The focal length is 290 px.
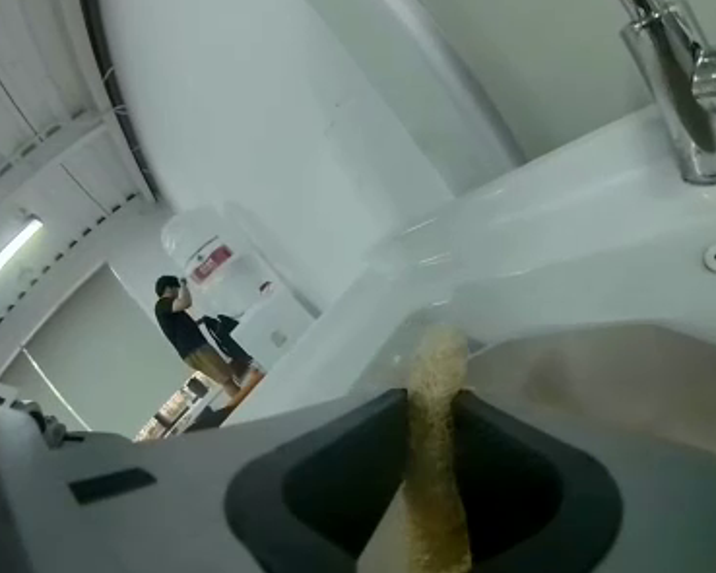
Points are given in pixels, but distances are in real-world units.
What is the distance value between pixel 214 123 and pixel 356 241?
1.711 feet

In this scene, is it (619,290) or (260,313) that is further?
(260,313)

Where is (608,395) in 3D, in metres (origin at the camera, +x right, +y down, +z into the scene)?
(0.169, 0.086, 0.159)

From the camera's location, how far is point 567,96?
10.12 inches

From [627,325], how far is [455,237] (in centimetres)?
21.8

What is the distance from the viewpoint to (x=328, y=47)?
293 mm

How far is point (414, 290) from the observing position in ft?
1.188

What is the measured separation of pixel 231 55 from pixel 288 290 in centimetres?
84.1

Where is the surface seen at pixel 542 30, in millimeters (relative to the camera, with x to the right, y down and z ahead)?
(205, -303, 221)

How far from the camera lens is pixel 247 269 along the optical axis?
45.57 inches

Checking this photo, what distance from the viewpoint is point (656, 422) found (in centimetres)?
12.3

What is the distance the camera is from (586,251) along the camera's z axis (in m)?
0.157

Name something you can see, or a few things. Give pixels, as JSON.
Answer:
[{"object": "distant person", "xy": [181, 313]}]

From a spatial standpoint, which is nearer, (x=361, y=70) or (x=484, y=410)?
(x=484, y=410)

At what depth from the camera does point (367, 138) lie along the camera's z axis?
14.16 inches

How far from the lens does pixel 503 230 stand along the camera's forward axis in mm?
263

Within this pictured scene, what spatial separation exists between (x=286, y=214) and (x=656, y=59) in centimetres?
75.1

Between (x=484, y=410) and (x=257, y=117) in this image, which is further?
(x=257, y=117)
